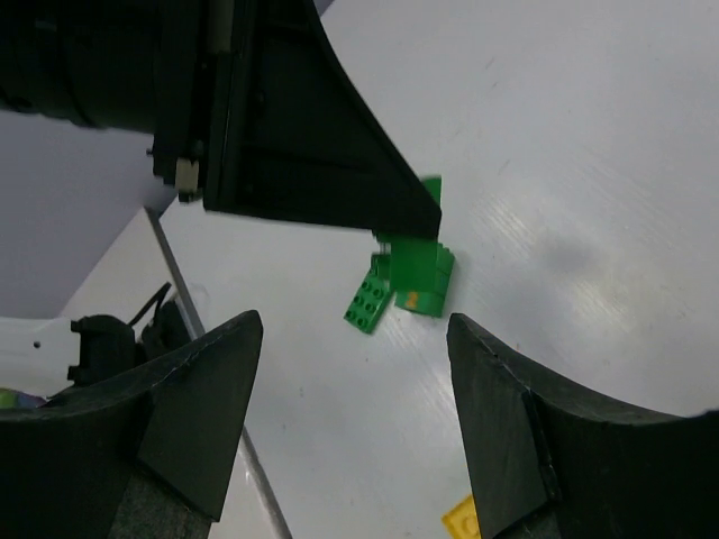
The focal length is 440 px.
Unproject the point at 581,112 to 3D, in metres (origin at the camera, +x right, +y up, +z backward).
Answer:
(0.179, 0.129, -0.367)

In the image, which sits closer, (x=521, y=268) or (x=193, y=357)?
(x=193, y=357)

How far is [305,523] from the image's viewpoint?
411 mm

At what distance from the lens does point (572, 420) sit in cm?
6.0

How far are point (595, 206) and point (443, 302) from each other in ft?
0.47

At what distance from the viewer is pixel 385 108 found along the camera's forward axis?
1.589 ft

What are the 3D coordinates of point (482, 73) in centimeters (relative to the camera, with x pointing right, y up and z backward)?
(11.1, 18.9, -42.9)

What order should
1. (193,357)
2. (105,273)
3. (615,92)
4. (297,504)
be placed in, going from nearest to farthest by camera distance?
(193,357) < (615,92) < (297,504) < (105,273)

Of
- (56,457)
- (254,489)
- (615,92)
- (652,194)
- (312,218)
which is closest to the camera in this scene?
(56,457)

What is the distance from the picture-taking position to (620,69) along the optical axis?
14.14 inches

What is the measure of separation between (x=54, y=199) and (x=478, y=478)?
71.7 centimetres

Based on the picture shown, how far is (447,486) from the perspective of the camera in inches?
13.84

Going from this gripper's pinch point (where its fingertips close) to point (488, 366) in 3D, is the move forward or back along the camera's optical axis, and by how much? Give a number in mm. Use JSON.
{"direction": "back", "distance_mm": 53}

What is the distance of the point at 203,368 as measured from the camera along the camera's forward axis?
0.10 meters

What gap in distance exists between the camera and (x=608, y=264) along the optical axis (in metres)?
0.33

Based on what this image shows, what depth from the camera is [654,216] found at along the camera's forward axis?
32.0 cm

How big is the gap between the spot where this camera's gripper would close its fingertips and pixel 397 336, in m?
0.27

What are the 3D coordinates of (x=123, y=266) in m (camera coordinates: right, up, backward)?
(-0.382, 0.001, -0.682)

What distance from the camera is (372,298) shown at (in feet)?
1.39

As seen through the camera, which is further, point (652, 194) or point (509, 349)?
point (652, 194)

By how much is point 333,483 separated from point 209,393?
34.8 centimetres

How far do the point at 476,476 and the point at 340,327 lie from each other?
0.34 m

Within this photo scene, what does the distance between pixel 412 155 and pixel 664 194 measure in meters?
0.22

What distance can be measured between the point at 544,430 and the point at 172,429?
67mm

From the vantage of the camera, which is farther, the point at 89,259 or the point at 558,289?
the point at 89,259

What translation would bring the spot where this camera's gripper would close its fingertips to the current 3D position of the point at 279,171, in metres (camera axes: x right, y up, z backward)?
(-0.025, 0.051, -0.002)

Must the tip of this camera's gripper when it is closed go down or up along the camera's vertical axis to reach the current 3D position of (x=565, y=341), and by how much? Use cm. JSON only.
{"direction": "down", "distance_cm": 3.8}
